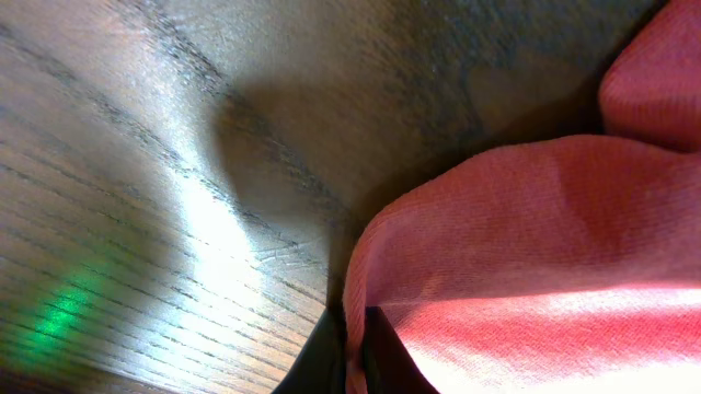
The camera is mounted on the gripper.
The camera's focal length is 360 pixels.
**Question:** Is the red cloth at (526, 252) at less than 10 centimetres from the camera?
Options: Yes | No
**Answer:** Yes

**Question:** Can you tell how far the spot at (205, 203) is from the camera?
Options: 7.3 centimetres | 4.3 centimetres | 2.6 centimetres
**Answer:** 7.3 centimetres

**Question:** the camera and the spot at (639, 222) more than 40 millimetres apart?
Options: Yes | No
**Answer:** Yes

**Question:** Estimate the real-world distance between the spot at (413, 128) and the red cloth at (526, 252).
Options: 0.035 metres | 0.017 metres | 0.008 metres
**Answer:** 0.035 metres

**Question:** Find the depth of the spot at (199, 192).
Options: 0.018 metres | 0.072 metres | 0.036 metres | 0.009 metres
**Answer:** 0.072 metres

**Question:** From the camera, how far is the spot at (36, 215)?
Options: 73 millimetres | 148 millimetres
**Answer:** 73 millimetres

